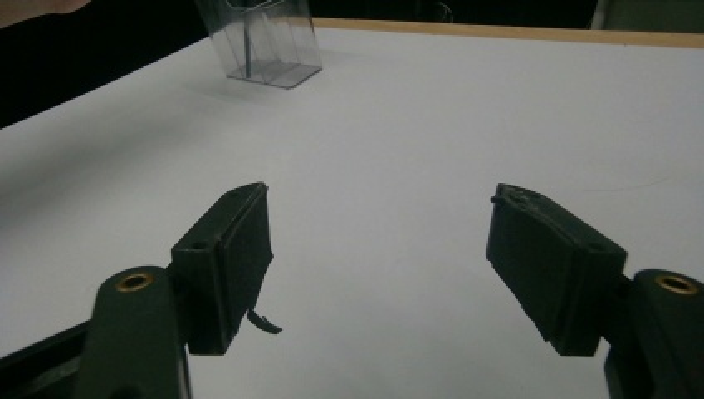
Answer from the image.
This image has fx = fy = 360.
Q1. How far would I have to move to get from the container at (268, 40) to point (82, 137) in a straight line? No need to be exact.
A1. 9 in

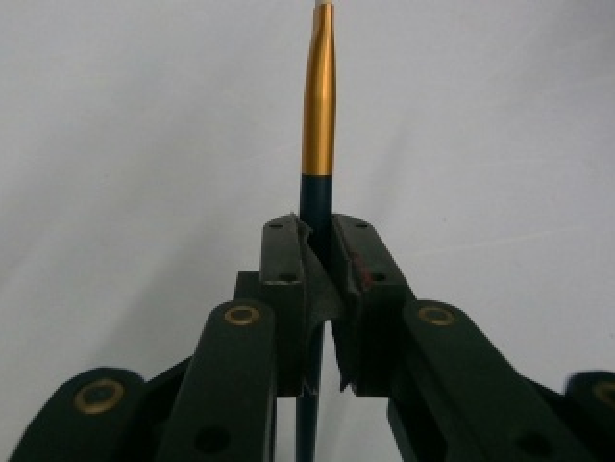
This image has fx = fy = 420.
Q2. How far would I have to move to get from point (383, 343) to the gold metal sleeve at (319, 91) in a straight line? No need to be exact.
A2. 2 in

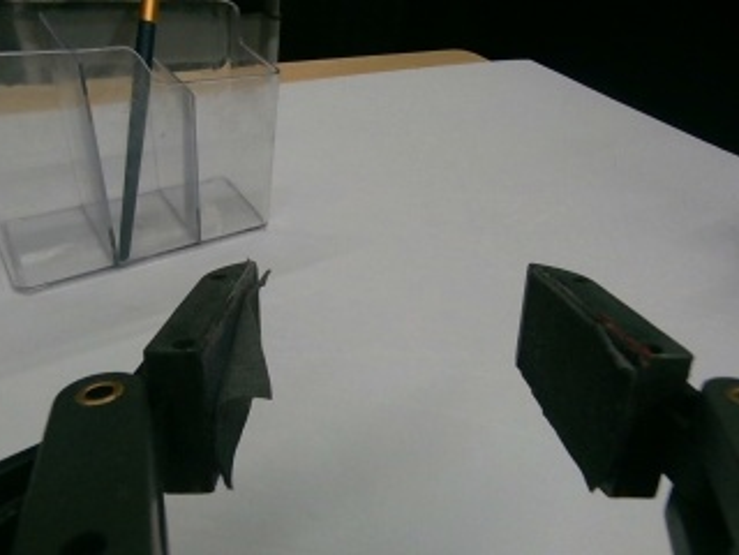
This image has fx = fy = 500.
Q3. How far would I have to move to get from the organiser at (95, 139) to point (310, 470) in a straight line? No need to be exact.
A3. 6 in

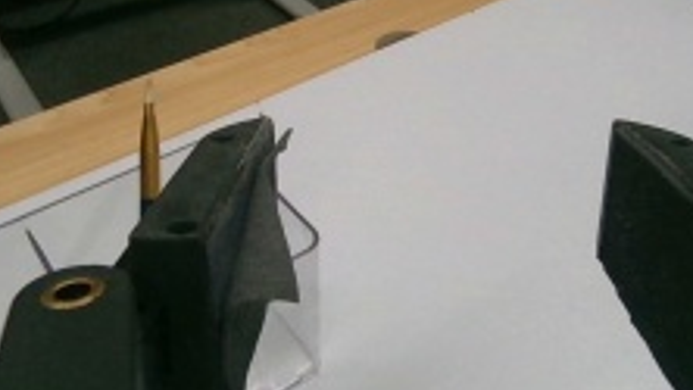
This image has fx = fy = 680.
Q4. How far would I have to move to get from point (48, 32) to point (597, 17) in a straight line? No need to be exact.
A4. 63 in

